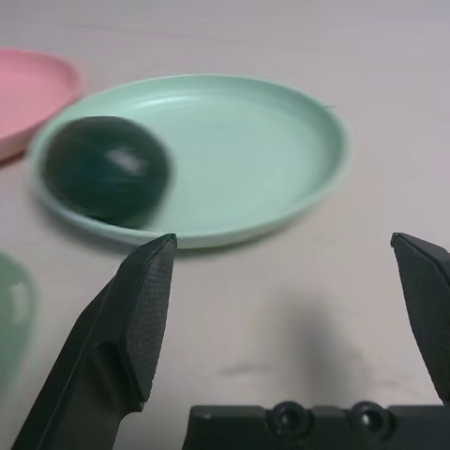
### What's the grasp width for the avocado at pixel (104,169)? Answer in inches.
2.2 inches

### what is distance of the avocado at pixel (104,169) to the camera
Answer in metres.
0.162 metres

